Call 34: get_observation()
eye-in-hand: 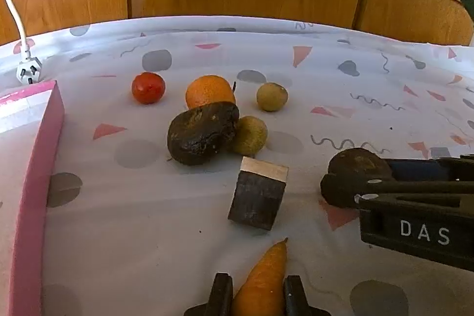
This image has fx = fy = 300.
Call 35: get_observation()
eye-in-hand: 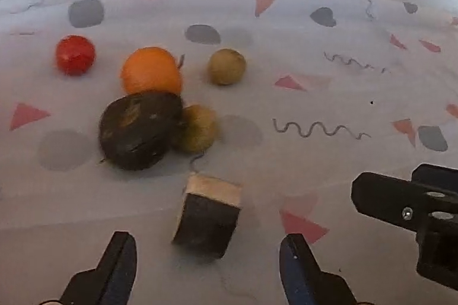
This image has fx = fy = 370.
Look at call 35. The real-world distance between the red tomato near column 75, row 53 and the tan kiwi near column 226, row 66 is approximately 102 mm.
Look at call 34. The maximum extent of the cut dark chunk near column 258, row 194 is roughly 32 mm.
